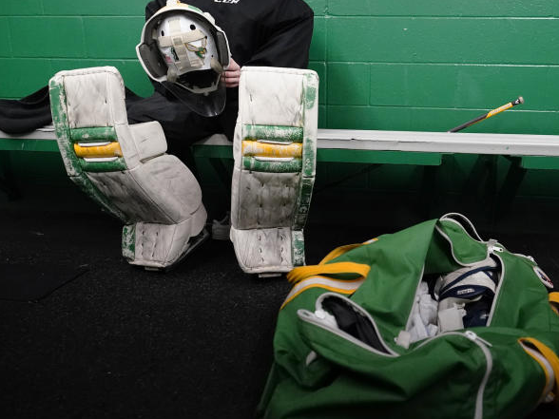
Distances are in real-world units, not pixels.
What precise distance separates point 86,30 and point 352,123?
1392mm

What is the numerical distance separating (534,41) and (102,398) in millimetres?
2068

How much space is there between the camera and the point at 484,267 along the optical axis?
3.70 ft

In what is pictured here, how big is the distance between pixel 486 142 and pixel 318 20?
978 mm

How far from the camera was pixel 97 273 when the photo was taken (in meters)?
1.67

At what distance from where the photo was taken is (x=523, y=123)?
1858 millimetres

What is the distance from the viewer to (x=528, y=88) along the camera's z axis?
5.92ft

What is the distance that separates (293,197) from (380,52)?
953mm

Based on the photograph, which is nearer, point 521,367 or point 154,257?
point 521,367

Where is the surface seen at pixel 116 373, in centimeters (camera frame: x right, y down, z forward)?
(-38, 39, 110)

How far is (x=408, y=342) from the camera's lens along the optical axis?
0.95 m

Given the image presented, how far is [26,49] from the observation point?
233 centimetres

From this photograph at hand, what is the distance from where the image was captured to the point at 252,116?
1.33 m

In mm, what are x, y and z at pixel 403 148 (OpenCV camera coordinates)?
(472, -231, 1531)

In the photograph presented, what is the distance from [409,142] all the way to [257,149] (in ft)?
1.93

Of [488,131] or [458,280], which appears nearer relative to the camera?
[458,280]

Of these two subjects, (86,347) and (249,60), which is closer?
(86,347)

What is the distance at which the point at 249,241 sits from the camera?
152 cm

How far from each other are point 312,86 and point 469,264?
71 cm

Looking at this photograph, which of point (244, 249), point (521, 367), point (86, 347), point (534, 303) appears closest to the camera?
point (521, 367)

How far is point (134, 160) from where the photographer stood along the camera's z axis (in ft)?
4.70

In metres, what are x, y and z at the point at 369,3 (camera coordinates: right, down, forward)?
(0.42, -0.95, 1.86)

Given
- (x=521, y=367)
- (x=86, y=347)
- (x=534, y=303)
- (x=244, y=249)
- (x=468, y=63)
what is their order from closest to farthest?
(x=521, y=367)
(x=534, y=303)
(x=86, y=347)
(x=244, y=249)
(x=468, y=63)
